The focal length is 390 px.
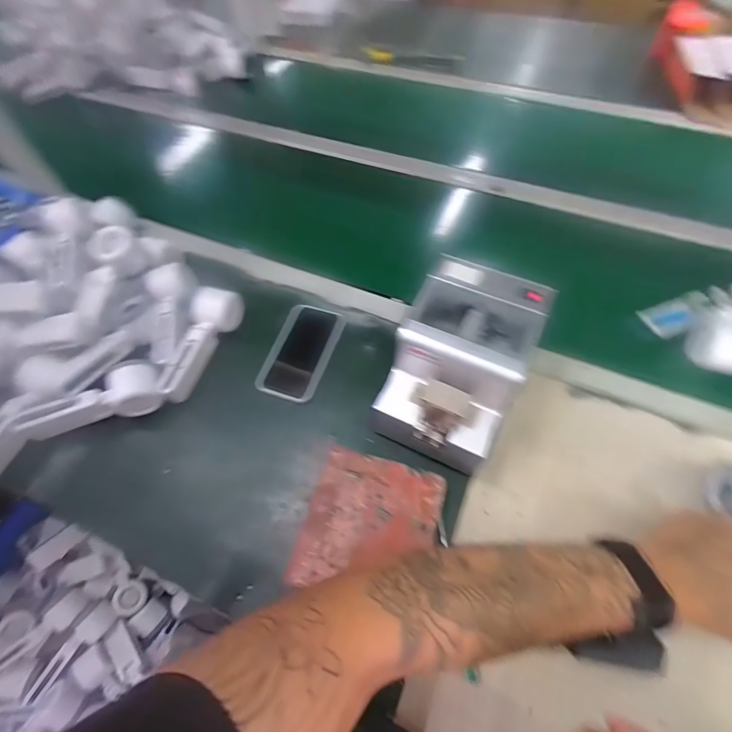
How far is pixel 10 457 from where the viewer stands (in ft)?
1.500

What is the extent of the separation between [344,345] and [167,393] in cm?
23.6

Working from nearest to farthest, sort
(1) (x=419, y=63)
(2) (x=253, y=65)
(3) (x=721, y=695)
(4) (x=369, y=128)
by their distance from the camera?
(3) (x=721, y=695) < (2) (x=253, y=65) < (1) (x=419, y=63) < (4) (x=369, y=128)

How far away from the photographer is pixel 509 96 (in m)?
1.227

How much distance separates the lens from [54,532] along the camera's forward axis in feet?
2.251

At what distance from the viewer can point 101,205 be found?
57.7cm

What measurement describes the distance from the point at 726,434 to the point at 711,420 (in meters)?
0.022

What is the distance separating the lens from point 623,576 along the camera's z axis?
0.940 feet

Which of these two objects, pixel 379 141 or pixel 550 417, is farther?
pixel 379 141

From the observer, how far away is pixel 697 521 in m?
0.347

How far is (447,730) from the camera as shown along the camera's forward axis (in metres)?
0.341

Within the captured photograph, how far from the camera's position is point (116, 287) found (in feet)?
1.647

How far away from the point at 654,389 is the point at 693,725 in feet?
1.080

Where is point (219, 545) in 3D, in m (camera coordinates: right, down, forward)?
(-0.168, 0.205, 0.441)

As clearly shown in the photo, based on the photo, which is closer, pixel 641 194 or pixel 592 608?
pixel 592 608

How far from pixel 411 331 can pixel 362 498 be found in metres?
0.180

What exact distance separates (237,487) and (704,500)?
1.718 feet

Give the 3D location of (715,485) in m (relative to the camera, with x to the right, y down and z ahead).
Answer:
(0.375, 0.129, 0.424)

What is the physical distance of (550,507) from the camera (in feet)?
1.399

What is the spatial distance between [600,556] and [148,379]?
0.499 m

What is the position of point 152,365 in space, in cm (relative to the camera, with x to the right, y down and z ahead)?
(-27.1, 0.0, 48.8)

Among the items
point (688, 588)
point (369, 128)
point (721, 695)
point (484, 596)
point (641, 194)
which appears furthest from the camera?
point (641, 194)

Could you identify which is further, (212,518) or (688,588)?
(212,518)
